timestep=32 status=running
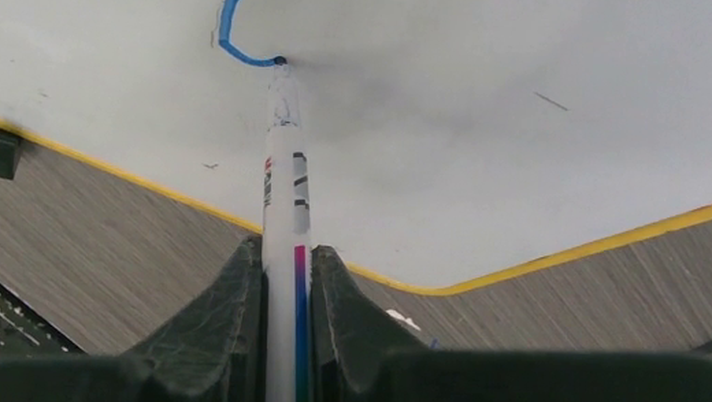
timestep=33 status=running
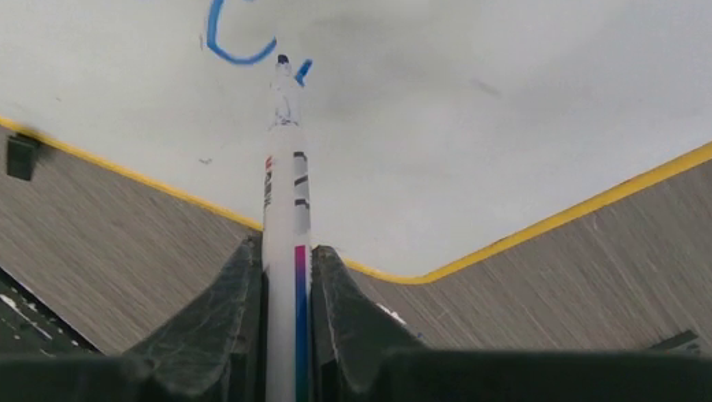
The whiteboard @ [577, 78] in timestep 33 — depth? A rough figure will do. 17cm.
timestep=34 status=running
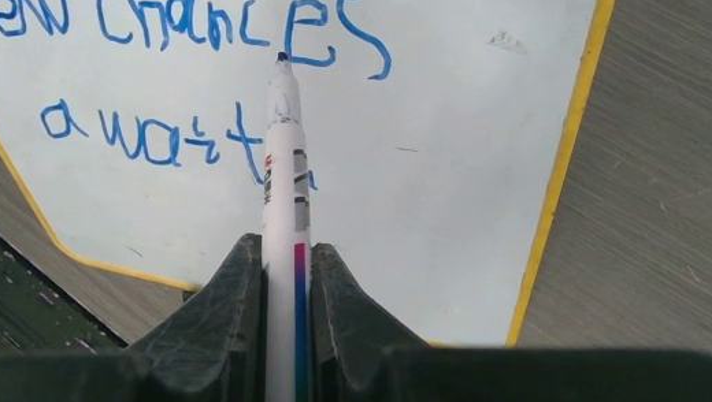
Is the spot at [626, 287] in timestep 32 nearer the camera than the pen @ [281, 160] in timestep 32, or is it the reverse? The pen @ [281, 160] in timestep 32.
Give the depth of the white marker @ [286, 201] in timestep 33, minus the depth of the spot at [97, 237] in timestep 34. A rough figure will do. -30cm.
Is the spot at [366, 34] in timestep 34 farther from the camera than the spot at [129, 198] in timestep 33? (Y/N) N.
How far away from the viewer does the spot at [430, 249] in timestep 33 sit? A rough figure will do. 29cm.
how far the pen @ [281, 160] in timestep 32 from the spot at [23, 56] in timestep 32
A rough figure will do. 13cm.
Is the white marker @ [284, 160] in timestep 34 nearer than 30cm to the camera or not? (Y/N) Y.
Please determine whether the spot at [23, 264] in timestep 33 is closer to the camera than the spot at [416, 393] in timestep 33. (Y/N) N.
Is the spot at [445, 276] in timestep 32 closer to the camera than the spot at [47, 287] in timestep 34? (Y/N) Y.
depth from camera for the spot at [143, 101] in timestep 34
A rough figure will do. 31cm.
